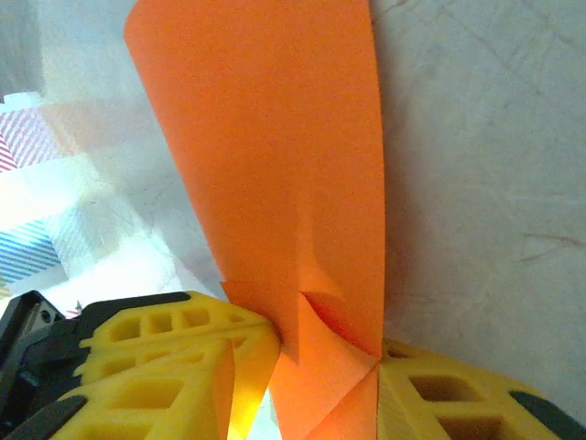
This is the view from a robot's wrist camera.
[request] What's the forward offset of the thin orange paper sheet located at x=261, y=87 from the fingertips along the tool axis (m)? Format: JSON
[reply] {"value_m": 0.032}
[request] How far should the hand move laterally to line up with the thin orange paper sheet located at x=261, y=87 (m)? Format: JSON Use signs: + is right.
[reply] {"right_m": -0.009}
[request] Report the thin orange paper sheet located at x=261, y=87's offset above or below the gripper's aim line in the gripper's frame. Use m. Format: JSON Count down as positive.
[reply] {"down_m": -0.062}
